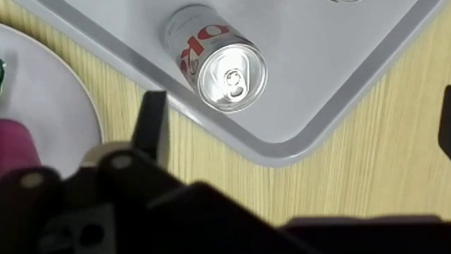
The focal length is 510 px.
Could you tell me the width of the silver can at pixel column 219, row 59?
53 mm
